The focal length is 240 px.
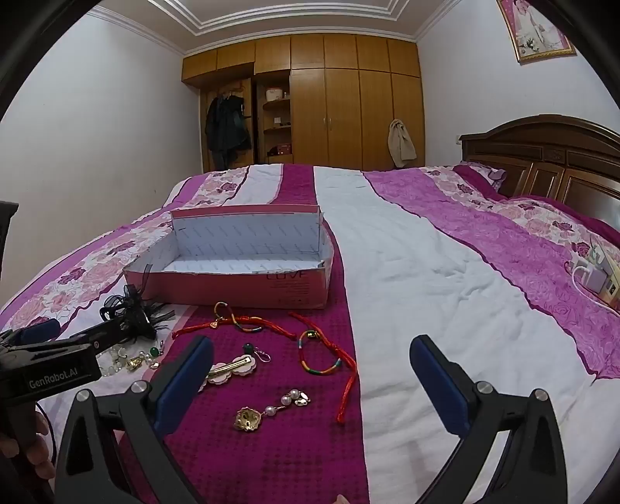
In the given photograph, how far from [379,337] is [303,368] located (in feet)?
0.25

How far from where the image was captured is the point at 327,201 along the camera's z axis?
84.7 centimetres

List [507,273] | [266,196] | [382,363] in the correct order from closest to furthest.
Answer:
[382,363] → [507,273] → [266,196]

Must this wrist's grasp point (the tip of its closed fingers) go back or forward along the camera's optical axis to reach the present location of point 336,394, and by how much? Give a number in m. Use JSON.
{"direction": "forward", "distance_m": 0.026}

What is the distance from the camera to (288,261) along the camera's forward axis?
1.221 ft

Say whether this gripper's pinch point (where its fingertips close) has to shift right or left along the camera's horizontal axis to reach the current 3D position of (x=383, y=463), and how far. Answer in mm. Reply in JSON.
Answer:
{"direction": "right", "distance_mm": 43}

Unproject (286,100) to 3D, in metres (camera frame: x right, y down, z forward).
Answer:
(-0.281, -2.035, 2.330)

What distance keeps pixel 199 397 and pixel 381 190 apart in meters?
1.10

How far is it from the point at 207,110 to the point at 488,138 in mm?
3370

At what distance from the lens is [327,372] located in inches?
6.84

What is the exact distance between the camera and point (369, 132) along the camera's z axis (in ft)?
7.59

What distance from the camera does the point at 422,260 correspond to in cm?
34.9

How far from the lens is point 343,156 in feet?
8.04

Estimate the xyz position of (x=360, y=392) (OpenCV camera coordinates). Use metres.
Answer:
(0.037, 0.090, 0.156)

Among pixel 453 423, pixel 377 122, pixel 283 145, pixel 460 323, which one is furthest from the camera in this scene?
pixel 283 145

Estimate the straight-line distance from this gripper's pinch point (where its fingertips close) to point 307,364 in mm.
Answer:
68

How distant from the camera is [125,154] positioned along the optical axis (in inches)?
56.39

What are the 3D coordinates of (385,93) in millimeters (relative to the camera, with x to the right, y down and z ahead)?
(867, -2024, 2083)

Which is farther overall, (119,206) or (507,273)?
(119,206)

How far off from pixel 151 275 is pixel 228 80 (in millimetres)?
3450

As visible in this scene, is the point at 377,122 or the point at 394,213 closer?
the point at 394,213

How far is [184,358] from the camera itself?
0.08m

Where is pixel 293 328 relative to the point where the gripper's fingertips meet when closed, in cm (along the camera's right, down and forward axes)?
(-1.7, 2.1, 9.9)

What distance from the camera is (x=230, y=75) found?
86.80 inches

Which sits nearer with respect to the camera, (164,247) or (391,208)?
(164,247)

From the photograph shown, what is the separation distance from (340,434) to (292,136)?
275.0cm

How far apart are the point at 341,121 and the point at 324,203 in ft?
6.72
